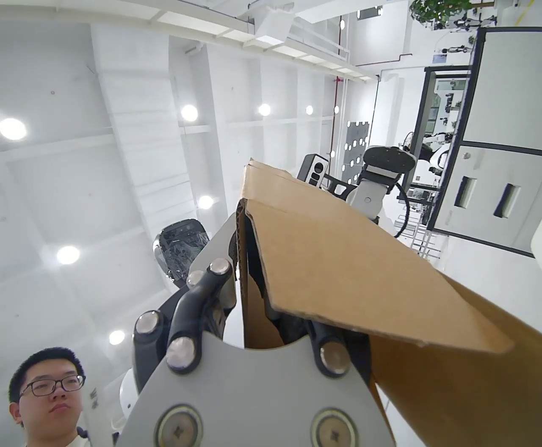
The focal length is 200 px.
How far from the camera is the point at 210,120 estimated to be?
4.15 metres

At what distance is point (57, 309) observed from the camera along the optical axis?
324.2 cm

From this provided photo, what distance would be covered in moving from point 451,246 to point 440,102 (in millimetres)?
3685

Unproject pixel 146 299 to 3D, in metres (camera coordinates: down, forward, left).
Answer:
(1.702, 4.294, 2.465)

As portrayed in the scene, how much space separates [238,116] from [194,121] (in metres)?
0.95

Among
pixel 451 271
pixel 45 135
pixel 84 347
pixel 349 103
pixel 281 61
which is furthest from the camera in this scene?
pixel 349 103

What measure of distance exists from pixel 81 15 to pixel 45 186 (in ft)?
8.24

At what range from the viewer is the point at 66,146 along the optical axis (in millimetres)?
2882

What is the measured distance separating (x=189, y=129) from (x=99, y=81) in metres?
1.53

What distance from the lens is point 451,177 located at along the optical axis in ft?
2.47

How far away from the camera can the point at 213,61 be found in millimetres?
3845

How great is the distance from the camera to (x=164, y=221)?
4.05 m

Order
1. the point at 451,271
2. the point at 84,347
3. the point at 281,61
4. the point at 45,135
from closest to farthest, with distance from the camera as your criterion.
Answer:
1. the point at 45,135
2. the point at 451,271
3. the point at 84,347
4. the point at 281,61

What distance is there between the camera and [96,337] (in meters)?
3.77

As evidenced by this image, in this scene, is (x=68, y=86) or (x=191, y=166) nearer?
(x=68, y=86)

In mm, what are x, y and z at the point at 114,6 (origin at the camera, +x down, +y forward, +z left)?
(-3085, 2589, 2110)

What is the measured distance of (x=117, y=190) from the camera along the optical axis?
3476 mm

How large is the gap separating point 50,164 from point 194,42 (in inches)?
134.19

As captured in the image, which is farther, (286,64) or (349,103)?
(349,103)

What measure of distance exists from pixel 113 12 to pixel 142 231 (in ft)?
11.74

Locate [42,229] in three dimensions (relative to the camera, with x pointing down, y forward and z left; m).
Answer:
(0.143, 2.902, 3.313)

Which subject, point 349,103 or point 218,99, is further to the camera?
point 349,103

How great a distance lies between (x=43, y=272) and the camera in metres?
3.01
